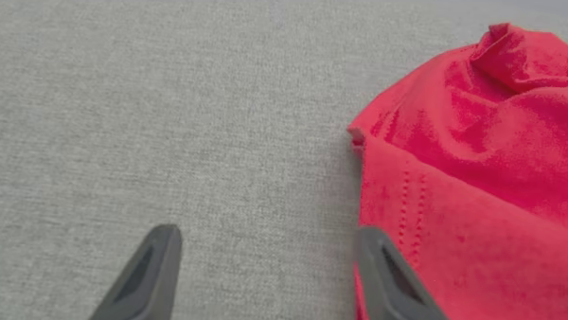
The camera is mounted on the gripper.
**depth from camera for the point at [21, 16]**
25.7 centimeters

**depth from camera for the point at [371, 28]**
29.0 centimeters

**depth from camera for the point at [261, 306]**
13.4 centimeters

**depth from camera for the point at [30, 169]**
16.5 centimeters

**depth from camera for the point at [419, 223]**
14.9 centimeters

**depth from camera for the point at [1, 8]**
26.3 centimeters

